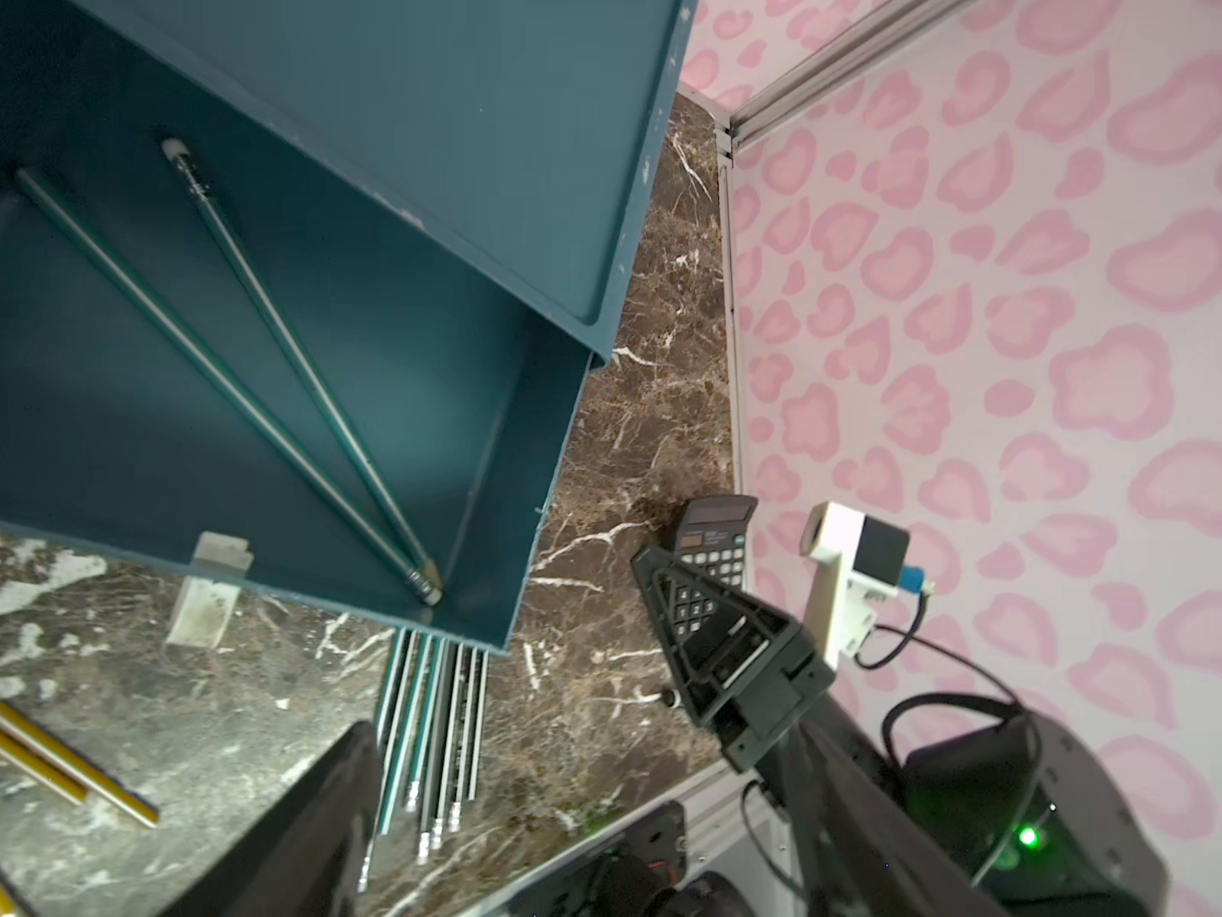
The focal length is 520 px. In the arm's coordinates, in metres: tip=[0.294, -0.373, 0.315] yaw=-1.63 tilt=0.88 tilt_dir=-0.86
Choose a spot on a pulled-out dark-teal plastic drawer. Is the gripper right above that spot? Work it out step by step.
Pulled-out dark-teal plastic drawer: pixel (46, 422)
Where the gripper would land: (269, 584)
Error right in the picture ≈ -0.089 m
Error up in the picture ≈ 0.068 m
Picture right, in the arm's axes = (cos(yaw), sin(yaw)) = (cos(-1.63), sin(-1.63)) = (-0.059, -0.998)
Picture up, in the arm's axes = (-sin(yaw), cos(yaw)) = (0.998, -0.059)
Move = error right × picture right + error up × picture up = -0.089 × (-0.059, -0.998) + 0.068 × (0.998, -0.059) = (0.073, 0.085) m
Target = tip + move = (0.294, -0.373) + (0.073, 0.085) = (0.367, -0.288) m
Distance to move = √(0.073² + 0.085²) = 0.112 m
Lined up (within 0.02 m)? 0.112 ≥ 0.02, so no
